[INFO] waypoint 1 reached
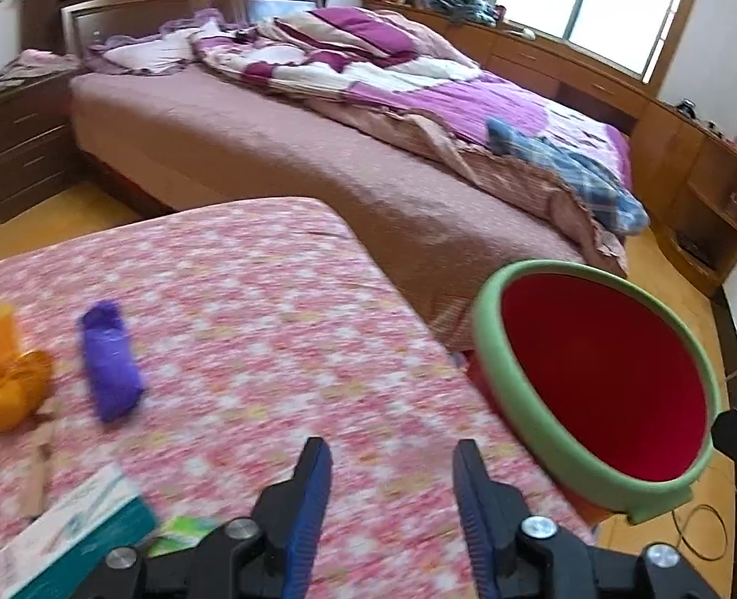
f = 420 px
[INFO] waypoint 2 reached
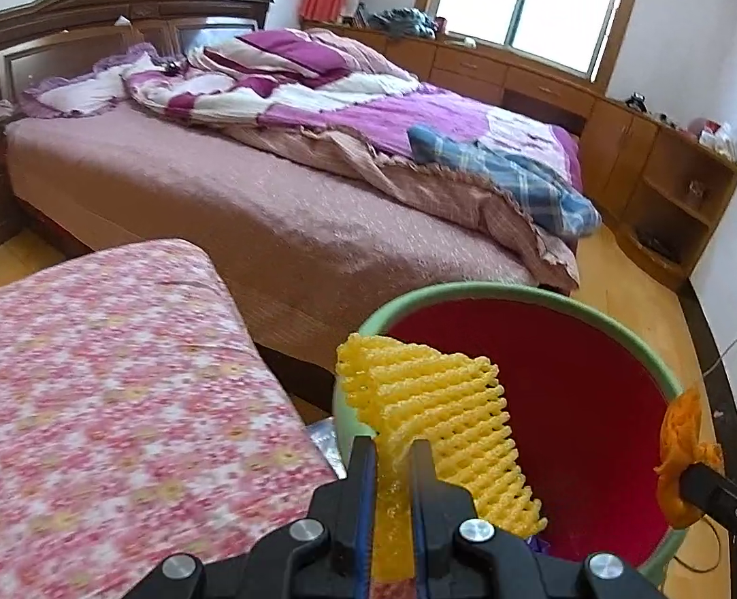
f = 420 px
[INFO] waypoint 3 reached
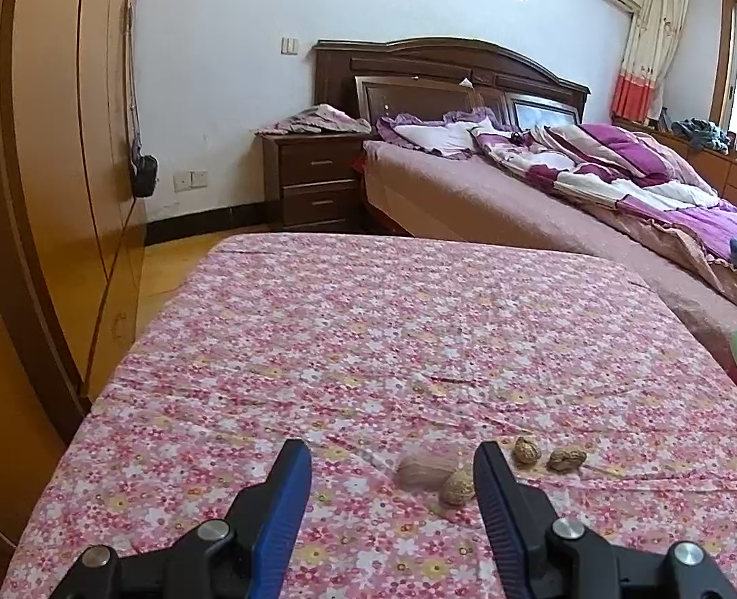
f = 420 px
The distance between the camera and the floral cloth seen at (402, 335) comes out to 35.0 centimetres.
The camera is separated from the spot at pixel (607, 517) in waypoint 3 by 19.1 centimetres.
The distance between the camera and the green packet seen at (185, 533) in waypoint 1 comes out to 15.2 centimetres.
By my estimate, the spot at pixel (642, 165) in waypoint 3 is 148.5 centimetres from the camera.
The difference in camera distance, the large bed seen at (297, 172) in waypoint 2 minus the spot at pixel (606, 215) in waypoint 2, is -155.8 centimetres.
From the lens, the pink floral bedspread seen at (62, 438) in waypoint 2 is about 17.4 centimetres away.
